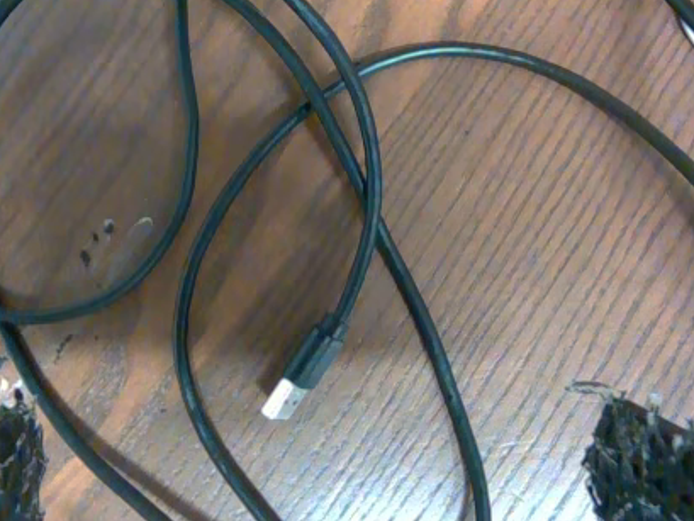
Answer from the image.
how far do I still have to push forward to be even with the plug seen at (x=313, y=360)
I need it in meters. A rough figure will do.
0.06 m
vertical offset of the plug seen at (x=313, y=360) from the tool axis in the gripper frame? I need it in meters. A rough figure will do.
0.02 m down
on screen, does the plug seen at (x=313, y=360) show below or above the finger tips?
above
